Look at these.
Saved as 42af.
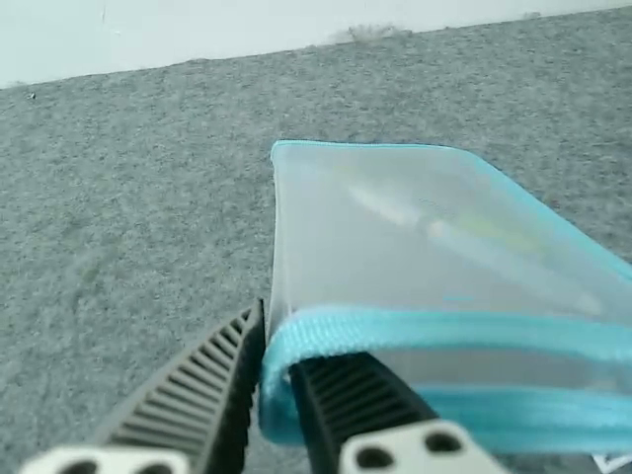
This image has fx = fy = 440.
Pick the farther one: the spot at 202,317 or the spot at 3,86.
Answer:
spot at 3,86
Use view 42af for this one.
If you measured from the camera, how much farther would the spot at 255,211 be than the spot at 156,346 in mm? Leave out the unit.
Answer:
60
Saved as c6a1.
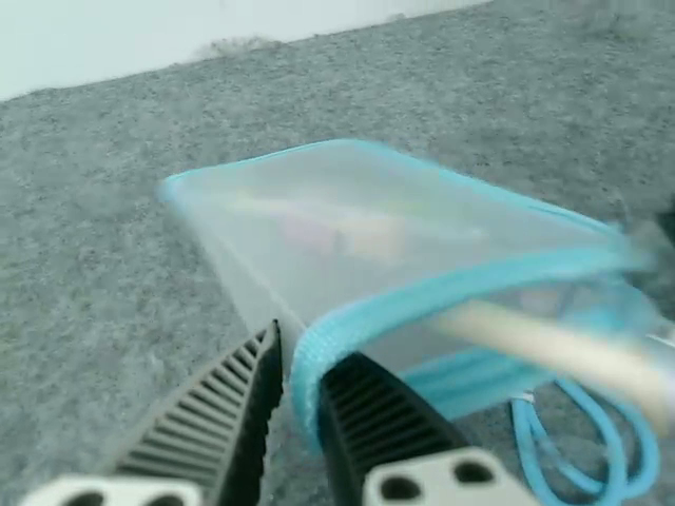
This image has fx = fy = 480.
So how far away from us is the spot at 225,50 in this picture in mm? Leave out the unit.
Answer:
418
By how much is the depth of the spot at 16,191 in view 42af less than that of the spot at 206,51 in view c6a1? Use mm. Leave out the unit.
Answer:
95
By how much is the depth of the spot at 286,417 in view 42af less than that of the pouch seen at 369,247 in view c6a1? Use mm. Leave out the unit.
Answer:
114
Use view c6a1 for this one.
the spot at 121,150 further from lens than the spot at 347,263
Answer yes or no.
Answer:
yes
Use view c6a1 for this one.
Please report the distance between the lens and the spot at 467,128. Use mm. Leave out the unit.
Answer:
326
